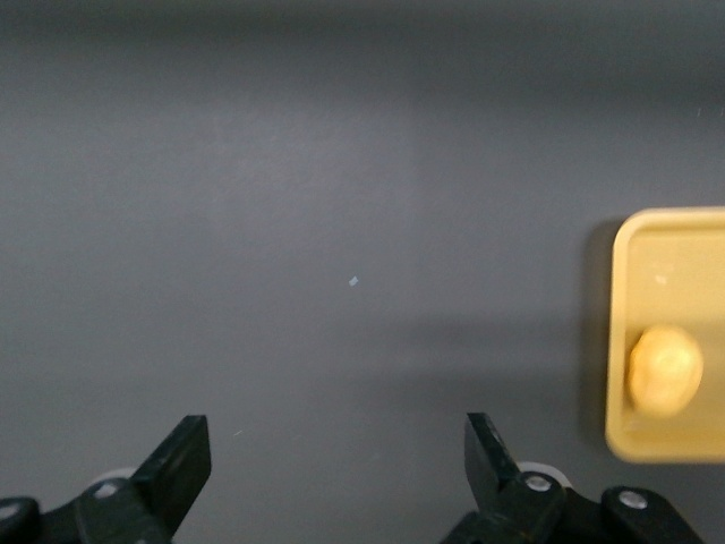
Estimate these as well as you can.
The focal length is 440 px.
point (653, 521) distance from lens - 0.090 m.
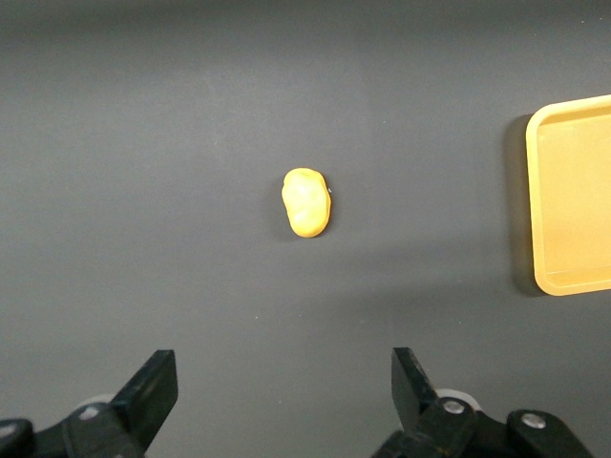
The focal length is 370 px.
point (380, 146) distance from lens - 0.520 m.
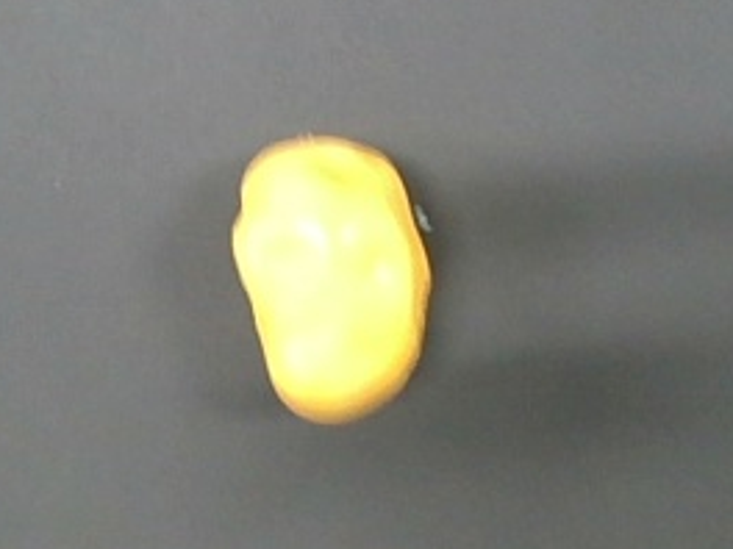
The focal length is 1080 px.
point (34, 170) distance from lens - 0.380 m.
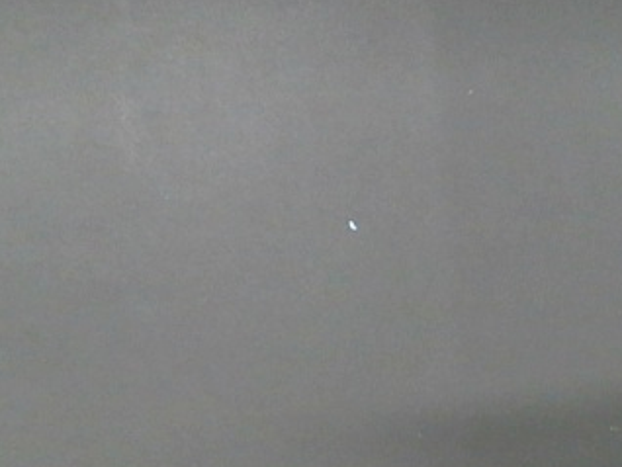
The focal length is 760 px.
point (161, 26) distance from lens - 0.538 m.
